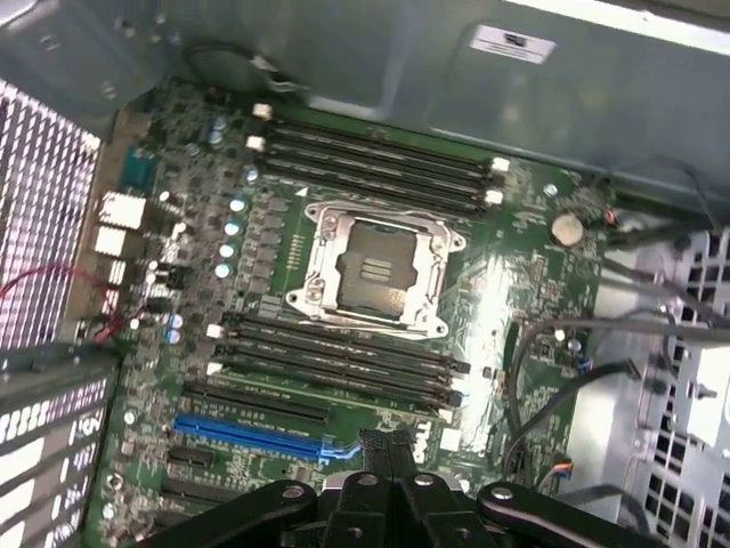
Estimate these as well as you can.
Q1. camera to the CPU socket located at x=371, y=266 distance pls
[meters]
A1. 0.283 metres

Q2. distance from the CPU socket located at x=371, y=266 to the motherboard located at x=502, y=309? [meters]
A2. 0.089 metres

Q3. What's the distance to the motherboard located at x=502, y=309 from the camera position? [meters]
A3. 0.288 metres

